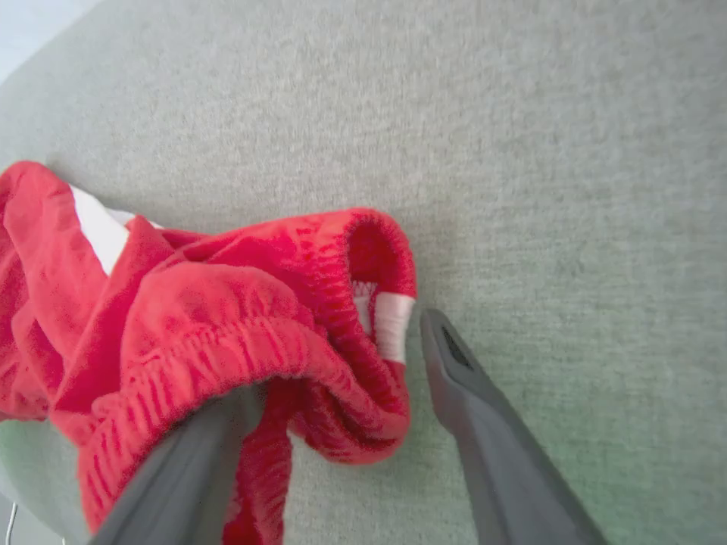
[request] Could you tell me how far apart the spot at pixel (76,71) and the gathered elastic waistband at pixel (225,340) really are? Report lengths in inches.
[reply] Just about 13.4 in.
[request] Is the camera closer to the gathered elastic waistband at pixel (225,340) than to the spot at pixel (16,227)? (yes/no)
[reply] yes
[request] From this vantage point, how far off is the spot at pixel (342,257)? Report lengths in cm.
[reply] Around 9.2 cm.
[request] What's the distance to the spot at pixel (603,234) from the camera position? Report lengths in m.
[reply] Maybe 0.100 m.
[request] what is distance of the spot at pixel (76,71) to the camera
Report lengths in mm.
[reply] It's 281 mm away.
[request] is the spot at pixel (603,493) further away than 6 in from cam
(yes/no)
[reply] no
